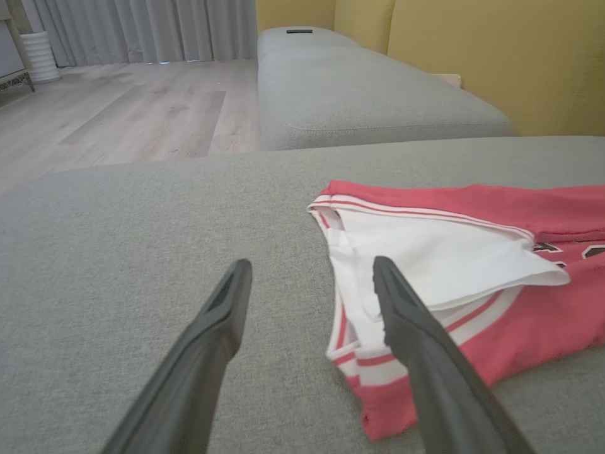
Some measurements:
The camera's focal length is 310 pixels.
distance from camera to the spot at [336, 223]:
27.0 centimeters
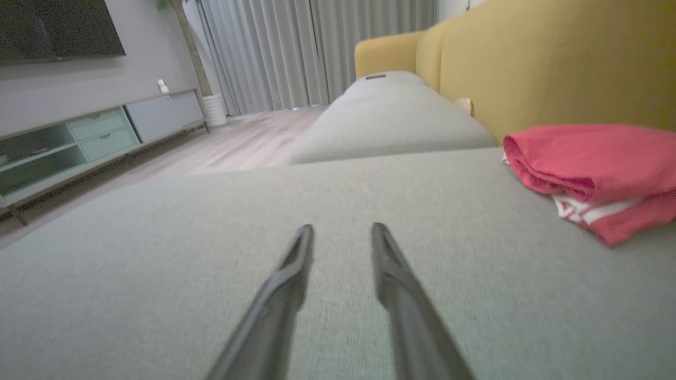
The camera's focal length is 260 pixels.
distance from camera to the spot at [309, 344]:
18.2 centimeters
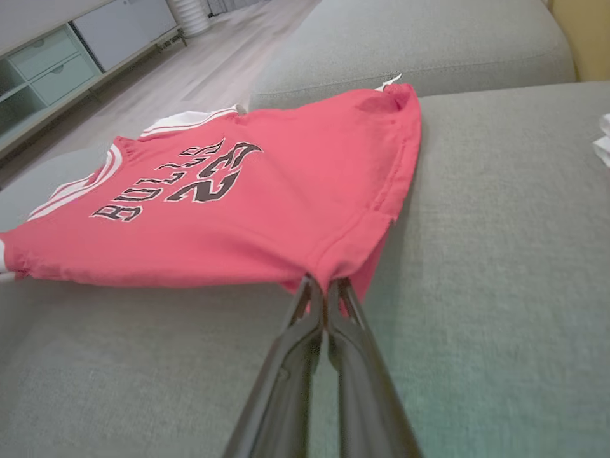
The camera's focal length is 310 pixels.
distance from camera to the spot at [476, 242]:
18.3 centimeters
